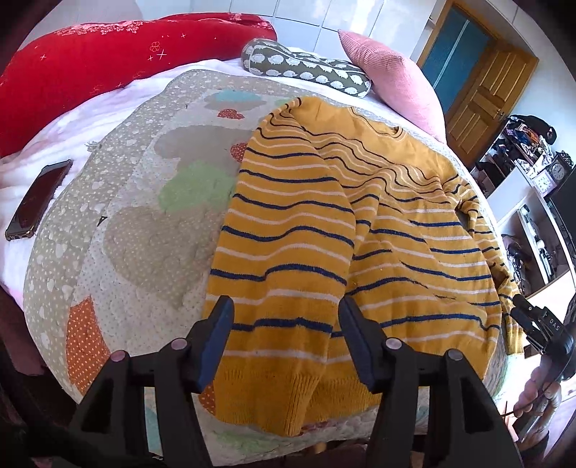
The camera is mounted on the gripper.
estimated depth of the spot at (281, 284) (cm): 15.2
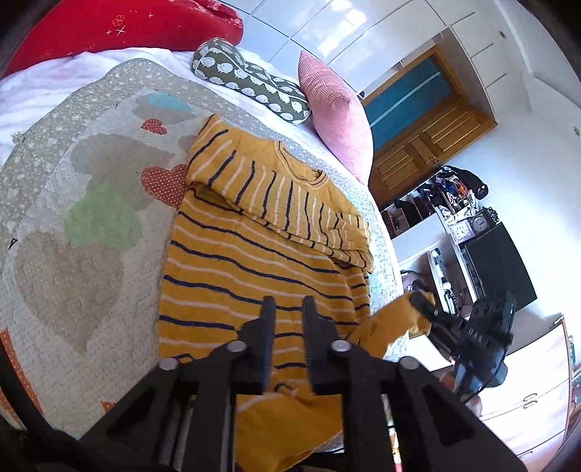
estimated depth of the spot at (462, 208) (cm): 156.0
